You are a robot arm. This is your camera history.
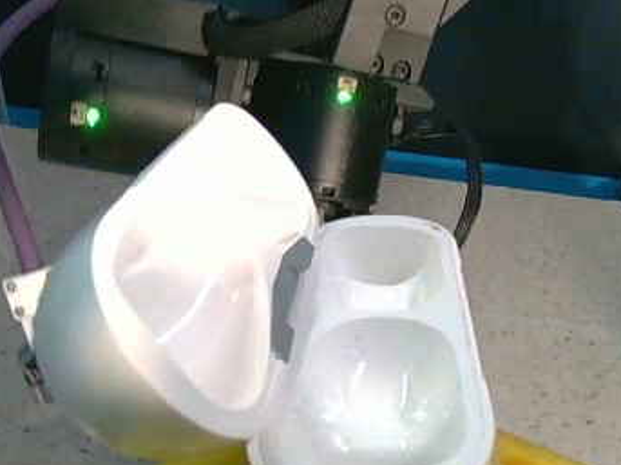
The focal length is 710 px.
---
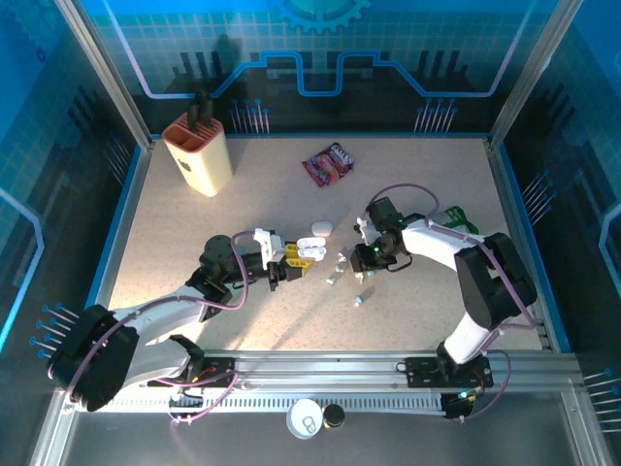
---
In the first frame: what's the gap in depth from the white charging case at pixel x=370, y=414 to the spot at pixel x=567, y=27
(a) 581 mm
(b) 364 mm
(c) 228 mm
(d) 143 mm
a

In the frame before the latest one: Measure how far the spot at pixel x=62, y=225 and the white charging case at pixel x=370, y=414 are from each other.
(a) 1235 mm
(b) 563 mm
b

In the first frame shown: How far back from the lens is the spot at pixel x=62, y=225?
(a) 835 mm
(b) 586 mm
b

